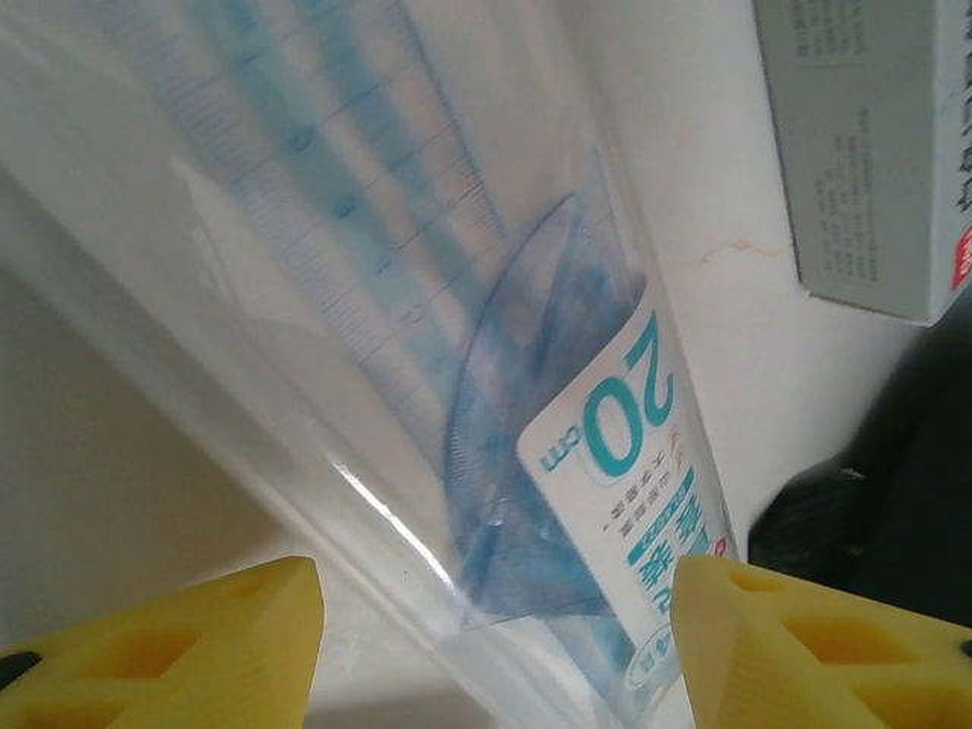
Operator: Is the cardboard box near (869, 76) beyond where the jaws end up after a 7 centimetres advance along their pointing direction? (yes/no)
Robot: no
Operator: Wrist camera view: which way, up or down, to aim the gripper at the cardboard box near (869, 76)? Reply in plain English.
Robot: As shown by the wrist cam, the gripper reaches the cardboard box near (869, 76) in aim by moving up.
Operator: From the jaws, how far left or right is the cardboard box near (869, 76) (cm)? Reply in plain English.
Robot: To be in line with the cardboard box near (869, 76), the fingertips should slide 6.9 centimetres to the right.
